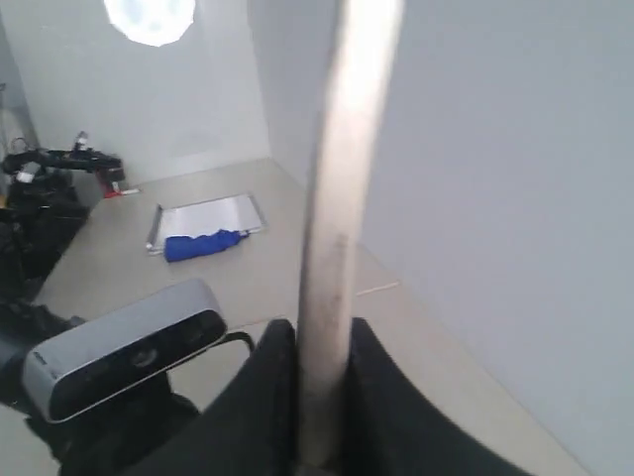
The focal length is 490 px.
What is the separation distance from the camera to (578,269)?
419mm

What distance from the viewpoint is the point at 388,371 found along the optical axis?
91mm

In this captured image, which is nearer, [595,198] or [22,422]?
[595,198]

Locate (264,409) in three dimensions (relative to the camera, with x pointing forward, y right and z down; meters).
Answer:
(0.078, -0.008, 0.030)

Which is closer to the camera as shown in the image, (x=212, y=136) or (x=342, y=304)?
(x=342, y=304)

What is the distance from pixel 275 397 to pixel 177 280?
1.01 m

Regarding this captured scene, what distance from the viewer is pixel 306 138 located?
4.430 feet

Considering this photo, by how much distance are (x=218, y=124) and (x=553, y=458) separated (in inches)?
64.30

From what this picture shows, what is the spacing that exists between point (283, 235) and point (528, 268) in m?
0.76

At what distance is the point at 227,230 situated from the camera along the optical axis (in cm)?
119.6

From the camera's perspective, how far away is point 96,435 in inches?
8.83

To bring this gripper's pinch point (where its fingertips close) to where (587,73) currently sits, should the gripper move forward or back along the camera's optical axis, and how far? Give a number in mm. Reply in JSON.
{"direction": "forward", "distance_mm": 246}

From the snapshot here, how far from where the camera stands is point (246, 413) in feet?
0.25

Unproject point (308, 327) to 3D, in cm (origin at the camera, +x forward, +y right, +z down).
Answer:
(9.2, -0.1, 2.0)

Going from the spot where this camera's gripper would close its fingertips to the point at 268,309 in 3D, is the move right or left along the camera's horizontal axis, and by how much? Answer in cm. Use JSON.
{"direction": "left", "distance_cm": 8.1}

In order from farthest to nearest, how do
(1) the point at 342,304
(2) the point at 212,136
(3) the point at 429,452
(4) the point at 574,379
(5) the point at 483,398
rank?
(2) the point at 212,136, (5) the point at 483,398, (4) the point at 574,379, (1) the point at 342,304, (3) the point at 429,452

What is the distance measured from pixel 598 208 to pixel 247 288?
2.245 feet

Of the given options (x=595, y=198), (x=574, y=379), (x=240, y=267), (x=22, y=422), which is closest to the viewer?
(x=595, y=198)

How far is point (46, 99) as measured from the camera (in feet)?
5.55

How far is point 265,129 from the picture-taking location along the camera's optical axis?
6.313ft

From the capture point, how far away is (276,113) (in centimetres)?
167.3

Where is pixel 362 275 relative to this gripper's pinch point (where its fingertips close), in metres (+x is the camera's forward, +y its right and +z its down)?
(0.800, 0.089, 0.073)

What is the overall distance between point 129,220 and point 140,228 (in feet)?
0.39

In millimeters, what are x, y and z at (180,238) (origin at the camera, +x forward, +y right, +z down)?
(1172, -322, 46)

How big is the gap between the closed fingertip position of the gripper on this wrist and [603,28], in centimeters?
34.4

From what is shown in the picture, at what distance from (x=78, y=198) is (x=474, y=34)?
5.174ft
